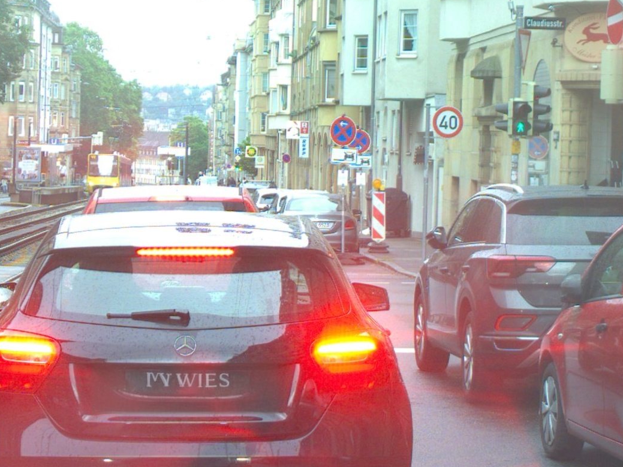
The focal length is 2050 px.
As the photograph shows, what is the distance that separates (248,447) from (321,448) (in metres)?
0.27

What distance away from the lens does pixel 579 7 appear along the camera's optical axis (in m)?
36.4

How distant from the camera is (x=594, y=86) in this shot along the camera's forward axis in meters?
35.2

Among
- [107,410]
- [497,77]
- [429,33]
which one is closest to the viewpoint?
[107,410]

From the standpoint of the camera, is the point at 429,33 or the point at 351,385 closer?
the point at 351,385

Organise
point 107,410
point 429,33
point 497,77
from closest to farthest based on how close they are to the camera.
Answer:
point 107,410, point 497,77, point 429,33

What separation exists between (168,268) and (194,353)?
1.14 ft

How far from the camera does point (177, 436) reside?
756 cm

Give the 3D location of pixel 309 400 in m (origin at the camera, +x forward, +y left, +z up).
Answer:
(7.54, 0.01, -0.61)

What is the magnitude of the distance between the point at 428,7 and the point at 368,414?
50.2 meters

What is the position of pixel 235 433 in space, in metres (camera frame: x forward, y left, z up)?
(7.56, 0.28, -0.73)

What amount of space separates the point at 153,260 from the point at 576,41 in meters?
29.2

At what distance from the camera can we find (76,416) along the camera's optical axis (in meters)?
7.57

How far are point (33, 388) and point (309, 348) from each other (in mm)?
1032

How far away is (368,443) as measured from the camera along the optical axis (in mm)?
7614

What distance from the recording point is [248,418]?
756 cm

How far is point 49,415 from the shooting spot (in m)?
7.52

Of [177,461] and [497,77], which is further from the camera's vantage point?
[497,77]

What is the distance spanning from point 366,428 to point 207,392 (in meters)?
0.61

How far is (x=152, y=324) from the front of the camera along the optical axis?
757 centimetres

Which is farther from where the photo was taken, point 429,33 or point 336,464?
point 429,33

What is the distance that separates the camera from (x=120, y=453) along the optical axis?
756 cm

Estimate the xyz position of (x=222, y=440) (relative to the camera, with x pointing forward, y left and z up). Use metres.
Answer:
(7.53, 0.33, -0.75)
